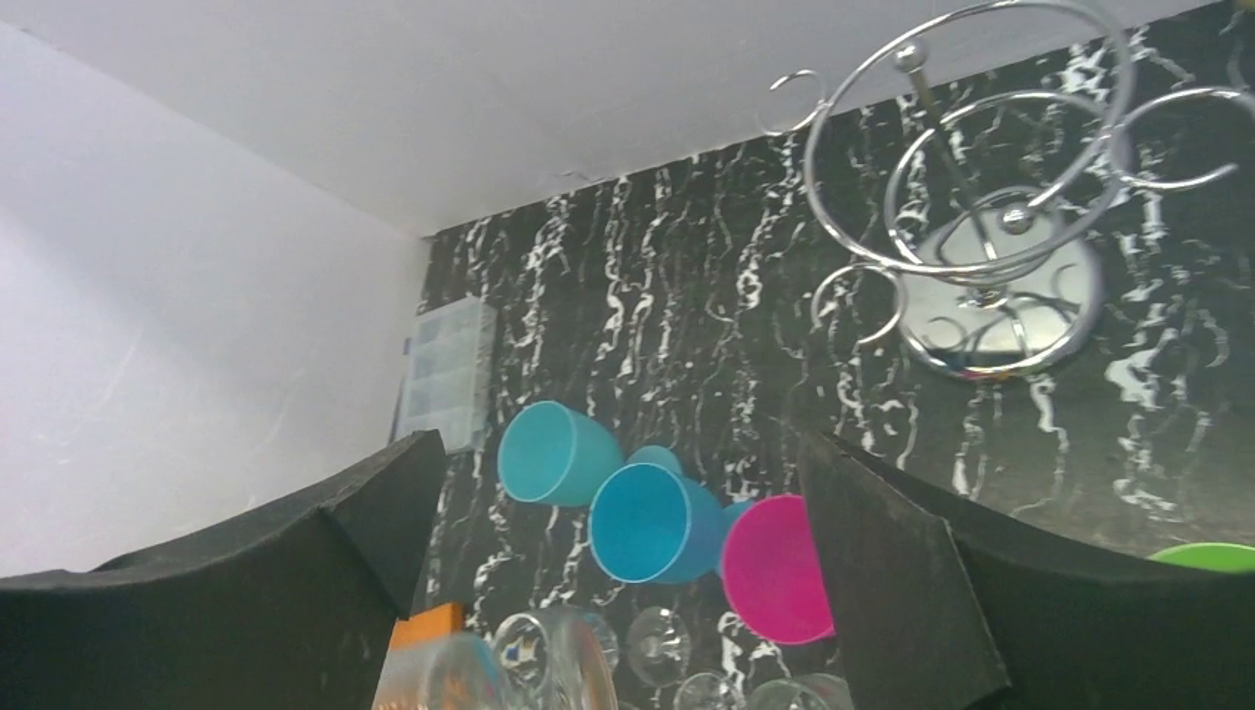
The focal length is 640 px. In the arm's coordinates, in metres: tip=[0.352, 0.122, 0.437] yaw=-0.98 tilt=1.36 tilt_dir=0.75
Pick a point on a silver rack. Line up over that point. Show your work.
Silver rack: pixel (956, 309)
Where the gripper would land: (963, 579)
Offset right in the picture ≈ 0.042 m
Offset up in the picture ≈ 0.198 m
Picture right, in the arm's axes = (cos(yaw), sin(yaw)) = (cos(-0.98), sin(-0.98)) = (0.557, -0.830)
Picture up, in the arm's axes = (-sin(yaw), cos(yaw)) = (0.830, 0.557)
Move = offset right · picture right + offset up · picture up = 0.042 · (0.557, -0.830) + 0.198 · (0.830, 0.557) = (0.188, 0.075) m
New position = tip + move = (0.352, 0.122) + (0.188, 0.075) = (0.540, 0.197) m
Distance to move = √(0.188² + 0.075²) = 0.202 m
Lined up before the move (within 0.02 m)? 0.202 ≥ 0.02, so no
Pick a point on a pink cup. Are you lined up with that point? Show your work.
Pink cup: pixel (773, 580)
Where the gripper would land: (963, 579)
Offset right in the picture ≈ -0.084 m
Offset up in the picture ≈ -0.005 m
Picture right, in the arm's axes = (cos(yaw), sin(yaw)) = (cos(-0.98), sin(-0.98)) = (0.557, -0.830)
Picture up, in the arm's axes = (-sin(yaw), cos(yaw)) = (0.830, 0.557)
Move = offset right · picture right + offset up · picture up = -0.084 · (0.557, -0.830) + (-0.005) · (0.830, 0.557) = (-0.051, 0.067) m
New position = tip + move = (0.352, 0.122) + (-0.051, 0.067) = (0.301, 0.189) m
Distance to move = √((-0.051)² + 0.067²) = 0.084 m
Lined up (within 0.02 m)? 0.084 ≥ 0.02, so no
